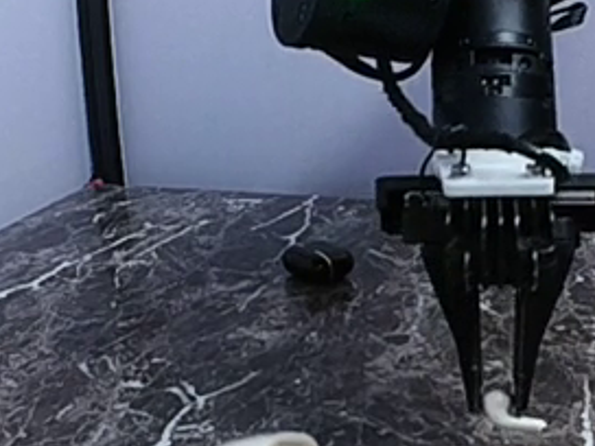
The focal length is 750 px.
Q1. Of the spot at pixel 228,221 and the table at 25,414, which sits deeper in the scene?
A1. The spot at pixel 228,221, it's more distant.

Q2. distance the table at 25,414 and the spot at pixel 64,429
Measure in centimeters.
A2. Roughly 3.5 centimeters in a straight line.

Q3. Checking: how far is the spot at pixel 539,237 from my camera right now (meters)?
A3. It's 0.225 meters away.

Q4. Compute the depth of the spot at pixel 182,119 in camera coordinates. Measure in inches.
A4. The spot at pixel 182,119 sits about 36.2 inches away.

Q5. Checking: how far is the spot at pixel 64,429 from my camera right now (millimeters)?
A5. It's roughly 397 millimeters from the lens.

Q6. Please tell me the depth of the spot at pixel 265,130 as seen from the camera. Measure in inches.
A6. Maybe 34.6 inches.

